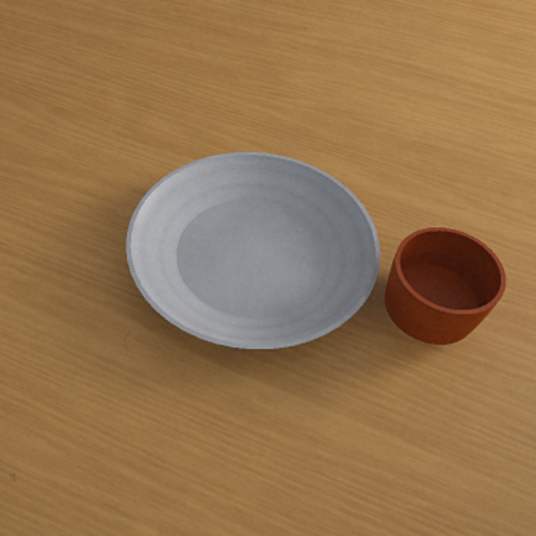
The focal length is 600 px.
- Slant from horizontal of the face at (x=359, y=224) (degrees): 36°
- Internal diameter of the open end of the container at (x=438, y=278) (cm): 5 cm
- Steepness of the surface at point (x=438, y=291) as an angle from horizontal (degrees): 0°
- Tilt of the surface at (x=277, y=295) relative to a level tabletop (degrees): 0°
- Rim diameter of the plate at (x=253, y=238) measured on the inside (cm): 13 cm
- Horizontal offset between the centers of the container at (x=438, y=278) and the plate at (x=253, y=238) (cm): 10 cm
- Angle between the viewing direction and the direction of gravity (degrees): 37°
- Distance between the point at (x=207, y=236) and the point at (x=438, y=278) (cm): 13 cm
